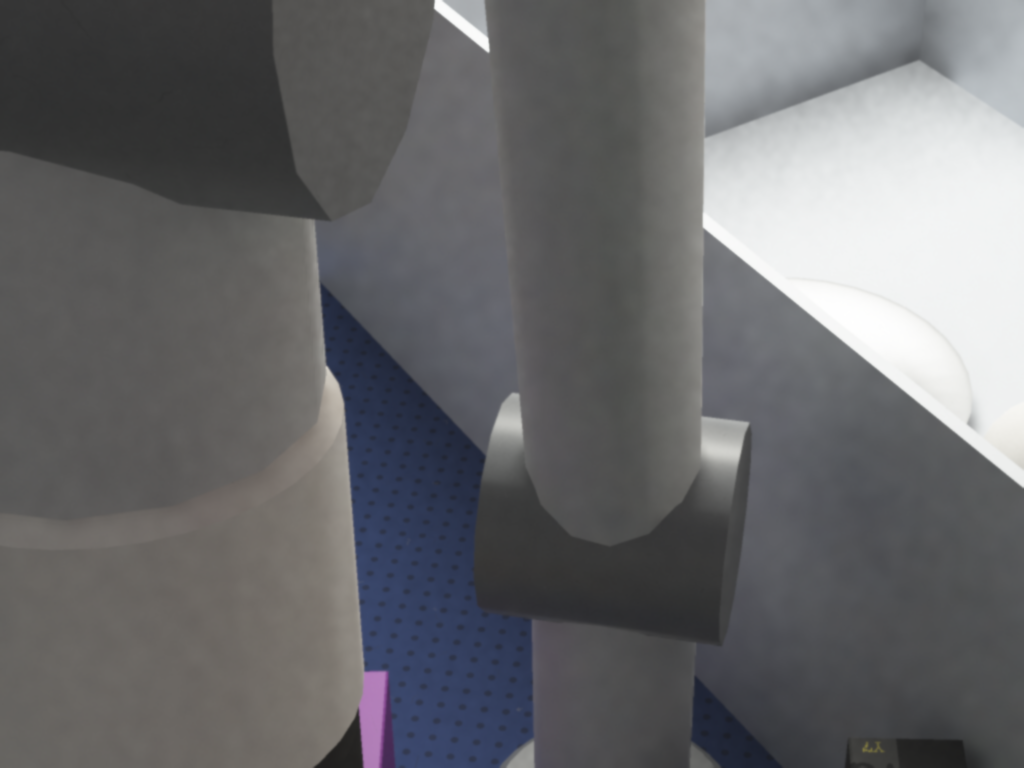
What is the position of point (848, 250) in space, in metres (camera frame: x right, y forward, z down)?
(0.174, 1.143, -0.069)

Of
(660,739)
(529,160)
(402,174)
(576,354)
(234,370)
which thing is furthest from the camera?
(402,174)

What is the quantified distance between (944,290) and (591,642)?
1.491 feet

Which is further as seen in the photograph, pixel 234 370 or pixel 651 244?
pixel 651 244

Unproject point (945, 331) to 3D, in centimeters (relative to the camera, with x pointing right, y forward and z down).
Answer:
(21.3, 108.8, -2.6)

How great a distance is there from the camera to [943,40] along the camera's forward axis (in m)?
1.265

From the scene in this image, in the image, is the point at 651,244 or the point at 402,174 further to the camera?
the point at 402,174

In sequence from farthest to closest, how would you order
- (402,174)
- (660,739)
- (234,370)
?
(402,174), (660,739), (234,370)

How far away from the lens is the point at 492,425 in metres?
1.007

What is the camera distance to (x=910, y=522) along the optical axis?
0.733 metres

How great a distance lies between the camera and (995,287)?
111.6 cm

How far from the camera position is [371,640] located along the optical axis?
93.3cm

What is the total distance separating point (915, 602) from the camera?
747 millimetres

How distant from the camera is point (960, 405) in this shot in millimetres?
1020

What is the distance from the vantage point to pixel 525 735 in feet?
2.920

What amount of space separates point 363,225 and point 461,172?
127 millimetres

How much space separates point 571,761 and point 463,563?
0.215 meters

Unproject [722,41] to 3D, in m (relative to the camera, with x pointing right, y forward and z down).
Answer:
(0.114, 1.196, -0.185)

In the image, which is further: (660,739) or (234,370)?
(660,739)

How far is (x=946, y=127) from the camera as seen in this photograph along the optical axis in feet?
4.046

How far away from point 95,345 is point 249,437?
2.4 centimetres

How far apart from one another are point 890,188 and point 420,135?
1.081ft

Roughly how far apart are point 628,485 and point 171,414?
1.375 ft
